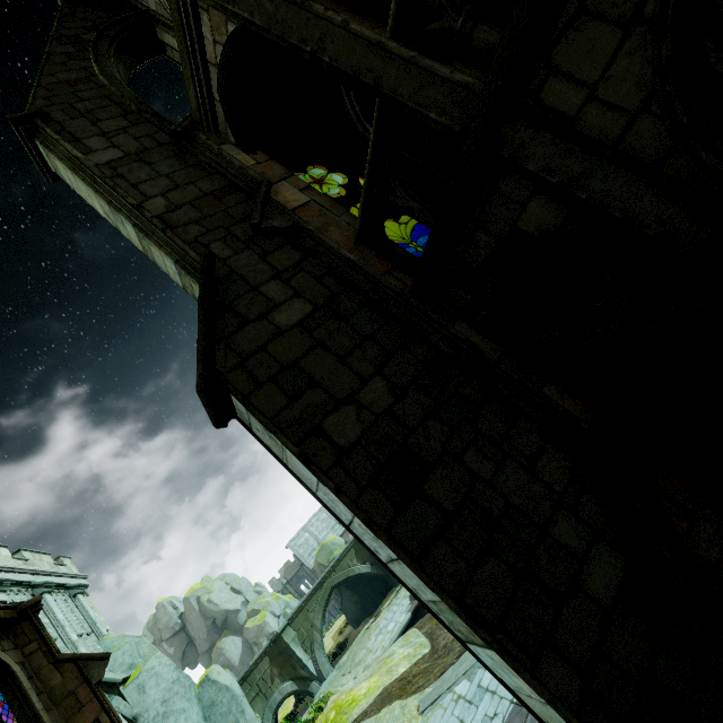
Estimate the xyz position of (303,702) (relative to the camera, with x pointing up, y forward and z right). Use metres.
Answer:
(-25.70, 27.28, -4.39)

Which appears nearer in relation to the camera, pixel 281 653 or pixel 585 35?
pixel 585 35

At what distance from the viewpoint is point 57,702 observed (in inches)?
260

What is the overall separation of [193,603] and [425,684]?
178ft

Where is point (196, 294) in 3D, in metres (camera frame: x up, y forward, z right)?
(1.04, 5.59, -2.56)

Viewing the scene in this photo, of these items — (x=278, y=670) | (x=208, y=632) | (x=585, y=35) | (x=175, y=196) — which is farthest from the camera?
(x=208, y=632)

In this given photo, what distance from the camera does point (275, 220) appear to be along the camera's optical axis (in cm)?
567

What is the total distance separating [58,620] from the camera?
1636 cm

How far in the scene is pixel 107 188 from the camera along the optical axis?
586cm

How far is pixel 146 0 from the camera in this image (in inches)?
400

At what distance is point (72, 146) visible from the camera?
6.26 meters

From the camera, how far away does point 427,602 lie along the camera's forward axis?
158 inches

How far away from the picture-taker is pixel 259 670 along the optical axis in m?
25.6

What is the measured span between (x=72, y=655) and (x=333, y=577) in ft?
82.4

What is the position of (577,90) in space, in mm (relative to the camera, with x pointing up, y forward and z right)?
(2150, 2873, 1719)

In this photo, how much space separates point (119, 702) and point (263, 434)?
19177 millimetres

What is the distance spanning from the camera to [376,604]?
2931cm

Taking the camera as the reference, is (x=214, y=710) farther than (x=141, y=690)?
Yes

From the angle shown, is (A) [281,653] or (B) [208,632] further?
(B) [208,632]

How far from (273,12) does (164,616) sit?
237 feet

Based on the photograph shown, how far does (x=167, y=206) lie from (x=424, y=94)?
432cm

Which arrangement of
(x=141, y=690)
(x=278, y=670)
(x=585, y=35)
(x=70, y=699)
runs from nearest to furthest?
(x=585, y=35) < (x=70, y=699) < (x=141, y=690) < (x=278, y=670)

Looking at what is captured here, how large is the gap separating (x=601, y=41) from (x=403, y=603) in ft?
89.9
